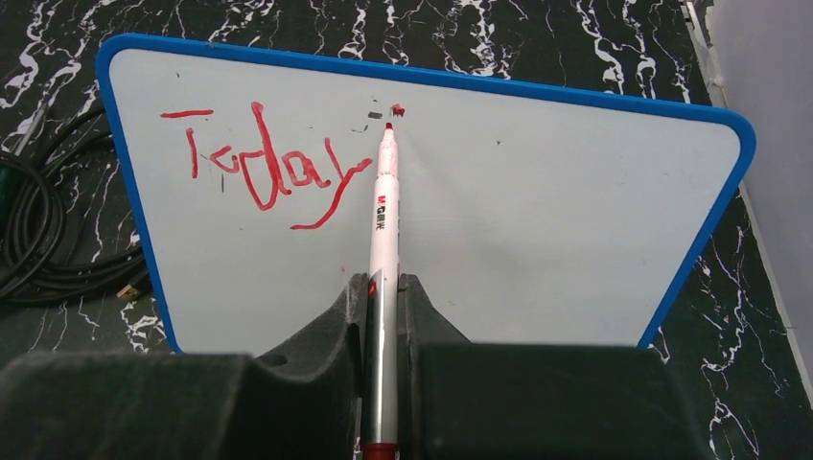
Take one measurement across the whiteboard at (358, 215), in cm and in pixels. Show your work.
Real size ≈ 29.8 cm
Edge pixels: (127, 188), (696, 256)
Apparent size = sqrt((696 - 127)^2 + (256 - 188)^2) = 573 px
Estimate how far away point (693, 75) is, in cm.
44.4
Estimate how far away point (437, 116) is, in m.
0.187
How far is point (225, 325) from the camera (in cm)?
26.3
